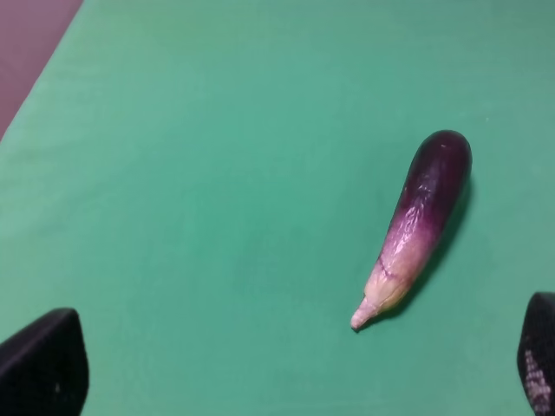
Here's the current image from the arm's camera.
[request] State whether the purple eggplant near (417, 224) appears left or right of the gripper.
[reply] Compared with the jaws, the purple eggplant near (417, 224) is off to the right.
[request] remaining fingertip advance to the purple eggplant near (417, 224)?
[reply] The gripper's remaining advance to be level with the purple eggplant near (417, 224) is 22.2 centimetres.
